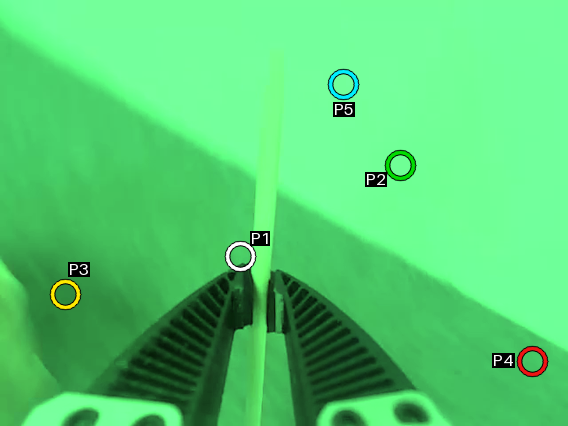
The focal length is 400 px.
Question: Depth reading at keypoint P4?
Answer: The camera is 49.1cm from keypoint P4.

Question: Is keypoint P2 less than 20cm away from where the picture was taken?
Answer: no

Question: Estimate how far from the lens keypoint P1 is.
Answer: About 45.7cm.

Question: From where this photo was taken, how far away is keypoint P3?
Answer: Estimated at 36.4cm.

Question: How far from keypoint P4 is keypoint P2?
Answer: Roughly 29.0cm.

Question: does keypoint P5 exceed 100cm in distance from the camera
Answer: no

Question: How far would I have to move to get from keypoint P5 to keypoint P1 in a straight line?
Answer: 22.8cm

